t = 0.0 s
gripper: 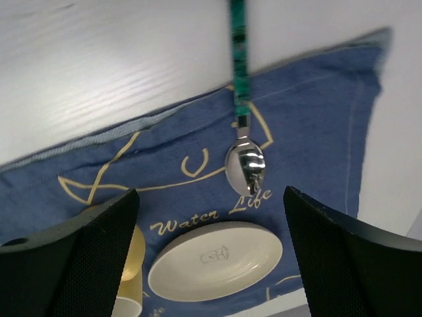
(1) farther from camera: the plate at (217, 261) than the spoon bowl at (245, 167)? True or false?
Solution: True
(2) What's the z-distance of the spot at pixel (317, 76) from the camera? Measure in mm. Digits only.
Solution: 221
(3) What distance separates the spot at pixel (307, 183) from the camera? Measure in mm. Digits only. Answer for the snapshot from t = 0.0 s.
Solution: 324
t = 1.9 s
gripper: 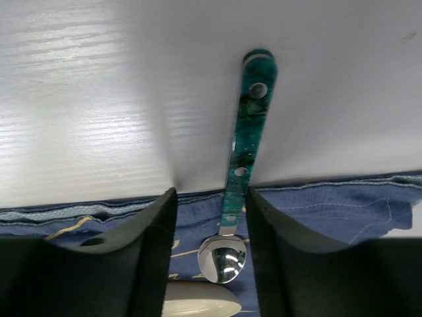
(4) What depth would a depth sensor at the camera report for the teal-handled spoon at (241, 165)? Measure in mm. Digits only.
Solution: 132
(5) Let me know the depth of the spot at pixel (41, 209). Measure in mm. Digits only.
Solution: 156
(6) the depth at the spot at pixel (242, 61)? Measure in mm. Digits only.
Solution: 91
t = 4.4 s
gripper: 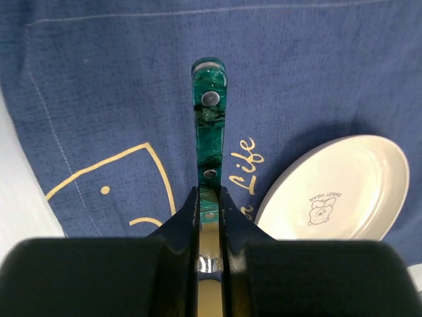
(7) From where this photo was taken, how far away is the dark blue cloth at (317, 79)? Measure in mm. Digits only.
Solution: 217
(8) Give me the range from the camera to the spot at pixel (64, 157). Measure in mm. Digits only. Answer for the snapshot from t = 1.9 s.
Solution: 123
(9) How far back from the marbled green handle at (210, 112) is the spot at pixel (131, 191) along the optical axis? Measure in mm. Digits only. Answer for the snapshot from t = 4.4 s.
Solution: 110
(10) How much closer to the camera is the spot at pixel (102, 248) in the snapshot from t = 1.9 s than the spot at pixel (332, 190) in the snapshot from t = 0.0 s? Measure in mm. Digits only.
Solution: 280
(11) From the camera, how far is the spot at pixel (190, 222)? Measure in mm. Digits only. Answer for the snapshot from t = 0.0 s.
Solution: 325
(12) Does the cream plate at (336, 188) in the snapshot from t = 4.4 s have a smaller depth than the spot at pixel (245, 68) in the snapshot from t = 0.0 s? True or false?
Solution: False
